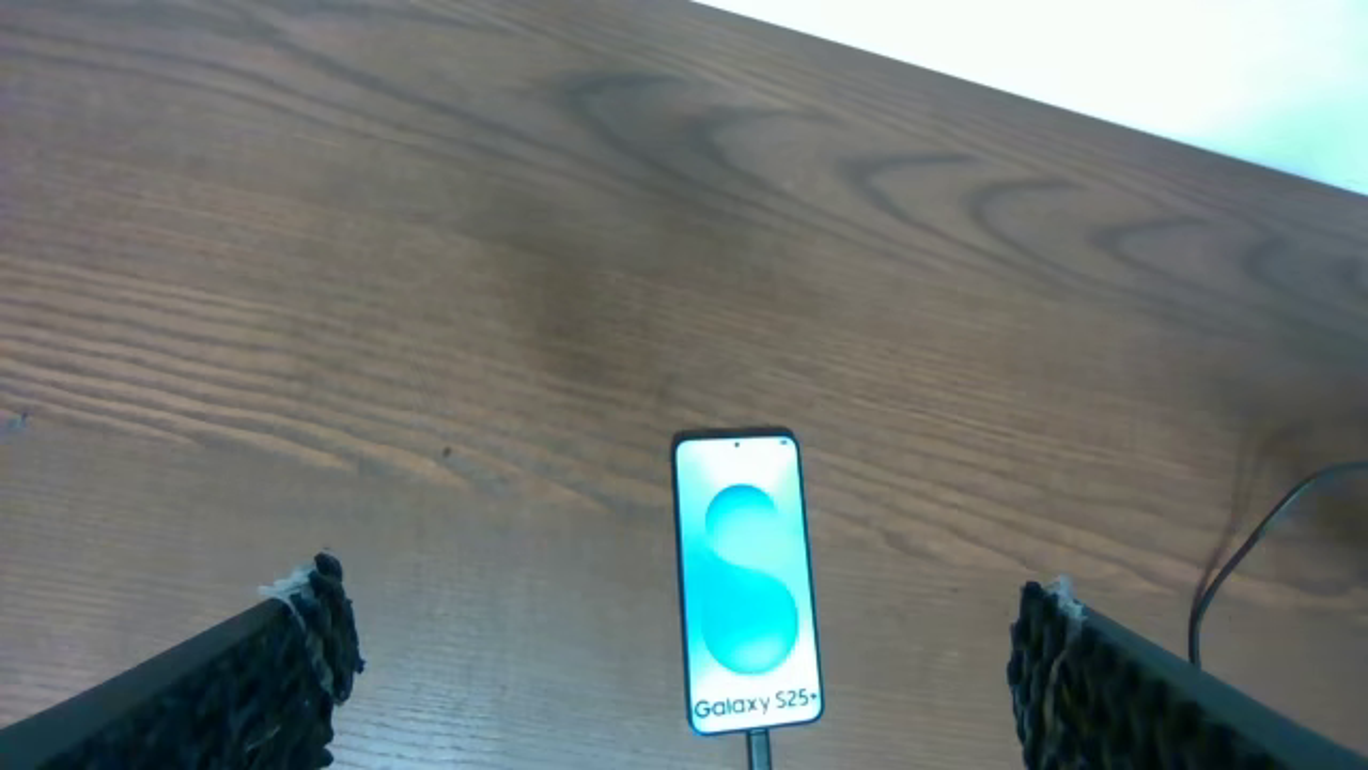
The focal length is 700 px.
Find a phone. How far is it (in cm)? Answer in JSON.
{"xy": [749, 606], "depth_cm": 38.1}
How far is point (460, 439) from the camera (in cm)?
37.7
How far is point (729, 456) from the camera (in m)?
0.40
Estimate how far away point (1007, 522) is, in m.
0.43
